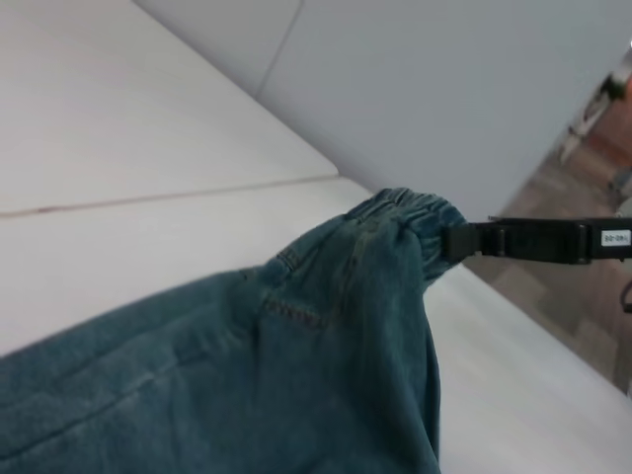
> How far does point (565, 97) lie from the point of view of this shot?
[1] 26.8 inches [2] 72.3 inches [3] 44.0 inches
1
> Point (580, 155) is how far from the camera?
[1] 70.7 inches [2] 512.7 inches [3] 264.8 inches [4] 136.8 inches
3
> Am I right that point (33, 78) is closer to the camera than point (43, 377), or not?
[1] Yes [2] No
2
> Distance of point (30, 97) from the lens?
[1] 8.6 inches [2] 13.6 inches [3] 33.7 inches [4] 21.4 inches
4
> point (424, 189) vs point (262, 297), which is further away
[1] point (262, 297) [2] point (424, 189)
2
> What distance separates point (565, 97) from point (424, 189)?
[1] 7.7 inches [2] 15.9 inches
1
